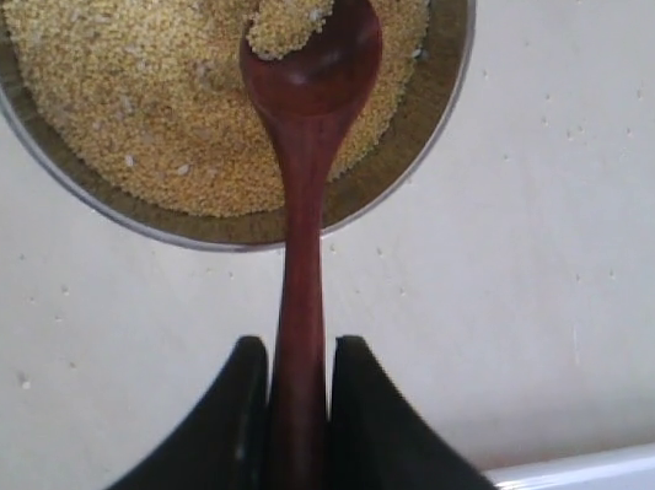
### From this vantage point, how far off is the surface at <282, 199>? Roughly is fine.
20 cm.

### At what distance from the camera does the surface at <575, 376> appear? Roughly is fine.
31 cm.

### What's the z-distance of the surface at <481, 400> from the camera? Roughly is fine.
29 cm.

